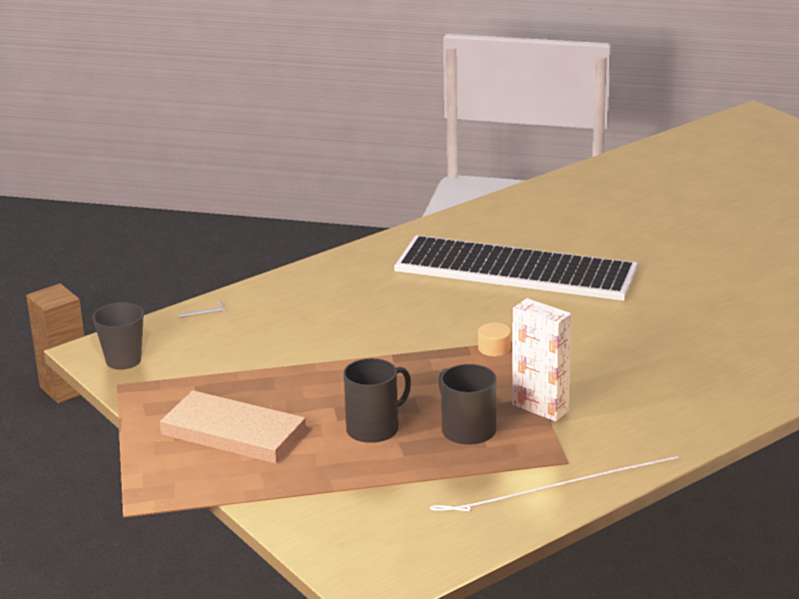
Find out if the point at (127, 357) is farther than 400 cm from the camera
No
Farther one, the keyboard @ (518, 268) or the box @ (233, 426)?
keyboard
At what distance from the camera does the point at (285, 437) appear in cm?
267
How far does the camera sit from the point at (368, 424) in cm?
268
Is the point at (76, 325) nearer the camera than the point at (548, 485), or is it the reverse?
point at (548, 485)
What is the Euclidean distance between the mug @ (373, 399) and the keyboard @ (518, 268) in cm?
61
From this vantage point, how far off is the mug @ (373, 399) in cm?
266
From this vantage point, how far off is the point at (212, 422) in cm?
271
